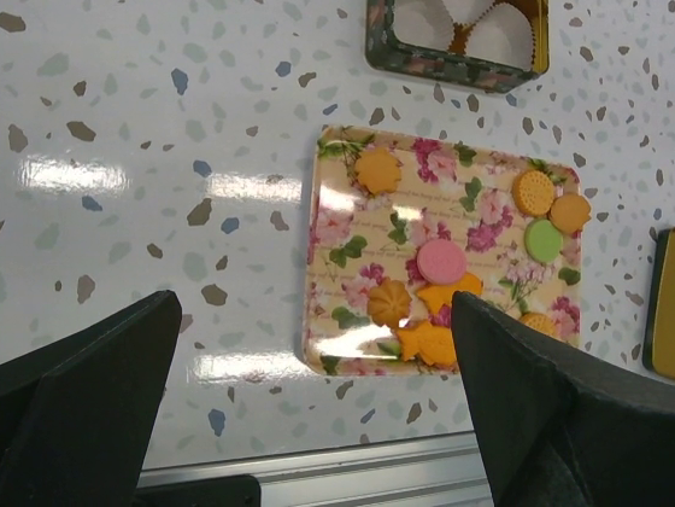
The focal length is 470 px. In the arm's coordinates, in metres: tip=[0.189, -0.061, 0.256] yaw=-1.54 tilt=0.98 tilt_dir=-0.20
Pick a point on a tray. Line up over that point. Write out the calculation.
Tray: pixel (453, 196)
Going straight down, the gripper lands at: (227, 280)
Offset right in the picture ≈ 0.212 m
Offset up in the picture ≈ 0.079 m
Picture right, in the arm's axes = (cos(yaw), sin(yaw)) = (cos(-1.54), sin(-1.54)) = (0.031, -1.000)
Picture up, in the arm's axes = (-sin(yaw), cos(yaw)) = (1.000, 0.031)
Move = offset right × picture right + offset up × picture up = 0.212 × (0.031, -1.000) + 0.079 × (1.000, 0.031) = (0.086, -0.210) m
Goal = tip + move = (0.189, -0.061) + (0.086, -0.210) = (0.275, -0.271) m
Distance to move = √(0.086² + (-0.210)²) = 0.227 m
Lined up before moving (within 0.02 m)? 0.227 ≥ 0.02, so no
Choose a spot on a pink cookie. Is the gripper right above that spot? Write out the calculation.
Pink cookie: pixel (442, 264)
Going straight down, the gripper lands at: (227, 280)
Offset right in the picture ≈ 0.187 m
Offset up in the picture ≈ 0.012 m
Picture right, in the arm's axes = (cos(yaw), sin(yaw)) = (cos(-1.54), sin(-1.54)) = (0.031, -1.000)
Picture up, in the arm's axes = (-sin(yaw), cos(yaw)) = (1.000, 0.031)
Move = offset right × picture right + offset up × picture up = 0.187 × (0.031, -1.000) + 0.012 × (1.000, 0.031) = (0.018, -0.187) m
Goal = tip + move = (0.189, -0.061) + (0.018, -0.187) = (0.207, -0.248) m
Distance to move = √(0.018² + (-0.187)²) = 0.188 m
Lined up (within 0.02 m)? 0.188 ≥ 0.02, so no
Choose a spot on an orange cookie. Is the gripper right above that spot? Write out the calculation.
Orange cookie: pixel (533, 187)
Going straight down, the gripper lands at: (227, 280)
Offset right in the picture ≈ 0.301 m
Offset up in the picture ≈ 0.091 m
Picture right, in the arm's axes = (cos(yaw), sin(yaw)) = (cos(-1.54), sin(-1.54)) = (0.031, -1.000)
Picture up, in the arm's axes = (-sin(yaw), cos(yaw)) = (1.000, 0.031)
Move = offset right × picture right + offset up × picture up = 0.301 × (0.031, -1.000) + 0.091 × (1.000, 0.031) = (0.100, -0.298) m
Goal = tip + move = (0.189, -0.061) + (0.100, -0.298) = (0.289, -0.359) m
Distance to move = √(0.100² + (-0.298)²) = 0.314 m
Lined up (within 0.02 m)? 0.314 ≥ 0.02, so no
